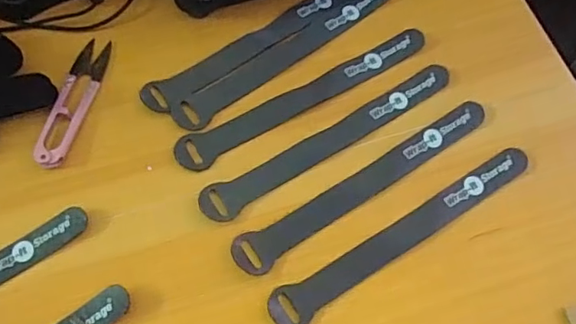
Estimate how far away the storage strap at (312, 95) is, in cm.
37.5
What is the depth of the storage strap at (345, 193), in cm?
34.6
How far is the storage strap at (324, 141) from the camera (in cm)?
36.1
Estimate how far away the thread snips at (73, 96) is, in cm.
36.3
